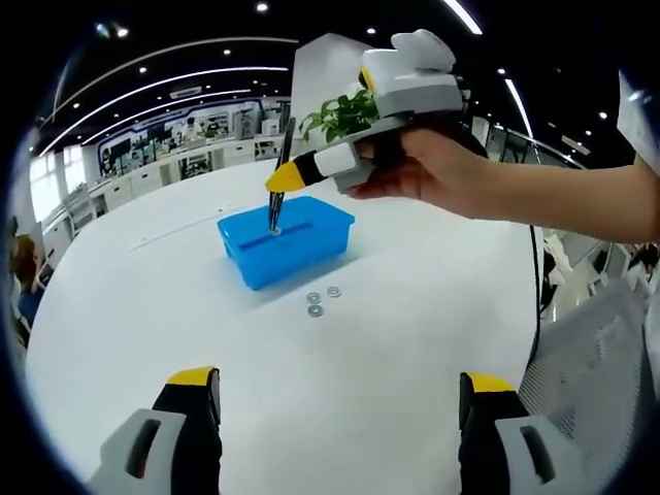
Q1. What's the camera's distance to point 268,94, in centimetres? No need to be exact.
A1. It's 350 cm away.

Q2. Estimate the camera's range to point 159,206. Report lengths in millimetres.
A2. It's about 467 mm away.

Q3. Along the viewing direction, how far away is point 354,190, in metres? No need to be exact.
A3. Somewhere near 0.19 m.

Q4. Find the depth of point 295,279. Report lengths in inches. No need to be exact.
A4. That's 11 in.

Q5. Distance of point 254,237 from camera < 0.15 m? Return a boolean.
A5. false

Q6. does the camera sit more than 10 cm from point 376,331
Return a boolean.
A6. true

